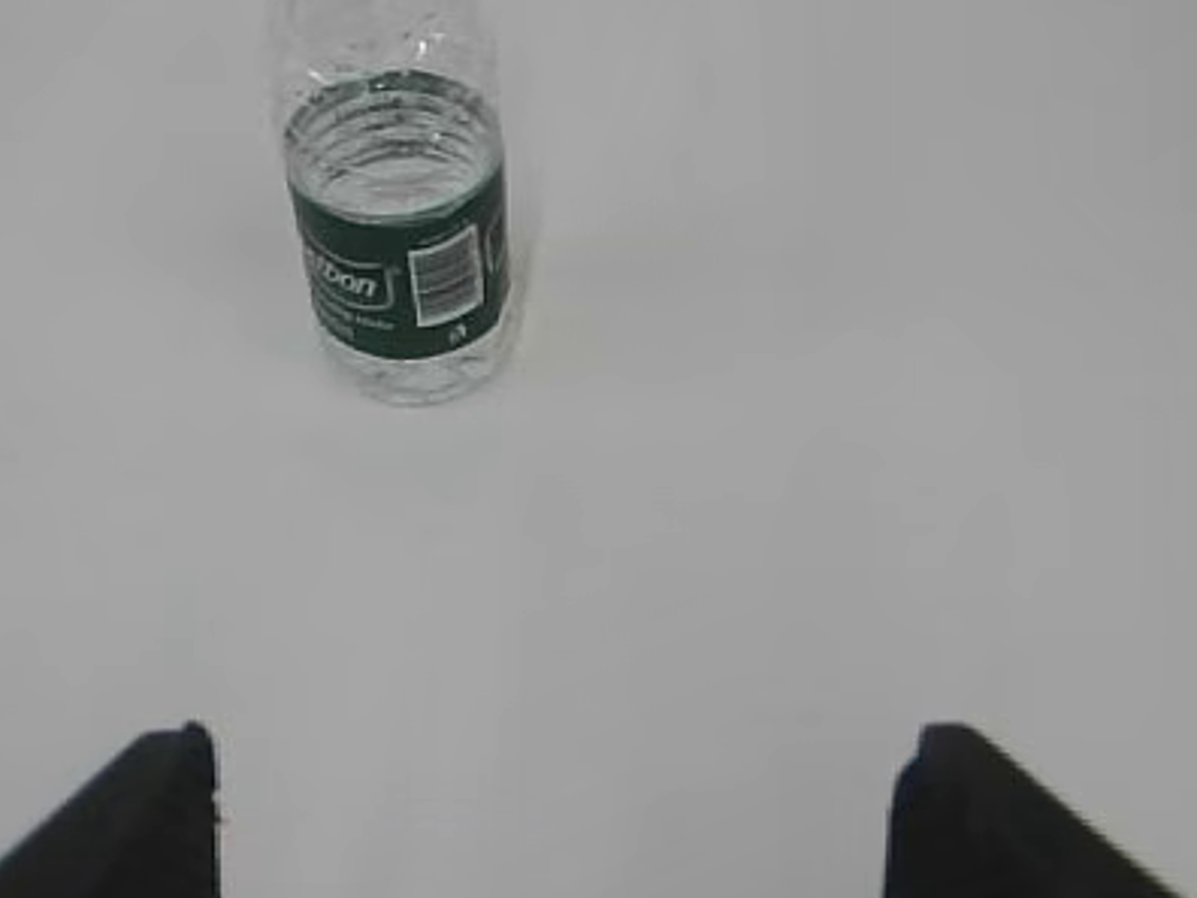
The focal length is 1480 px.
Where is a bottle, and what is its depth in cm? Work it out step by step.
Location: (379, 37)
Edges: (277, 107), (494, 87)
Apparent span = √((494 - 277)² + (107 - 87)²) = 218 px
Actual span ≈ 5.5 cm
Distance = focal length · actual span / apparent span = 1480 · 5.5 / 218 = 37.3 cm
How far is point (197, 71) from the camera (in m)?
0.534
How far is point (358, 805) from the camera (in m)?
0.360
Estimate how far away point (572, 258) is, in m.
0.475
